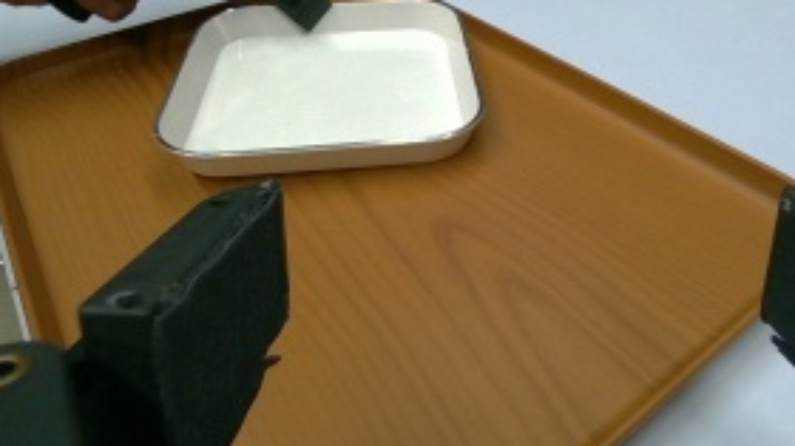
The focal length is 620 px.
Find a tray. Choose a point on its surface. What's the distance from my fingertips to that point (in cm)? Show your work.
Where the fingertips would meet: at (513, 203), depth ≈ 11.2 cm
Tray: at (350, 95), depth ≈ 34.0 cm
Ahead = object depth - fingertip depth = 34.0 - 11.2 = 22.8 cm
Right of the fingertips ≈ -7.1 cm
Down from the fingertips ≈ -4.6 cm
Distance = √(ahead² + right² + down²) = √(22.8² + (-7.1)² + (-4.6)²) = 24.3 cm
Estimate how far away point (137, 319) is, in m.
0.060
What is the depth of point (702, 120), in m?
0.323
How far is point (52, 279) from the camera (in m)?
0.240
